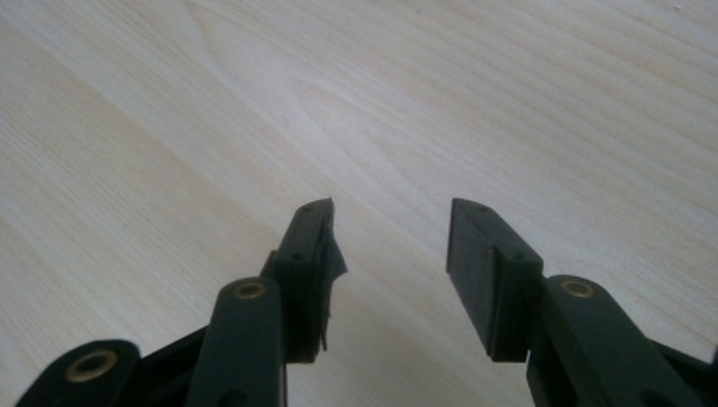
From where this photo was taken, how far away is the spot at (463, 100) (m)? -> ~0.172 meters
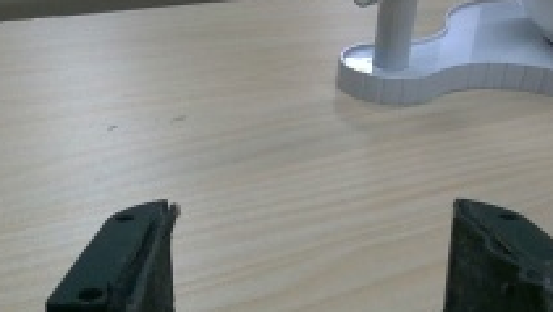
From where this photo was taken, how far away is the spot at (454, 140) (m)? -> ~0.280 meters
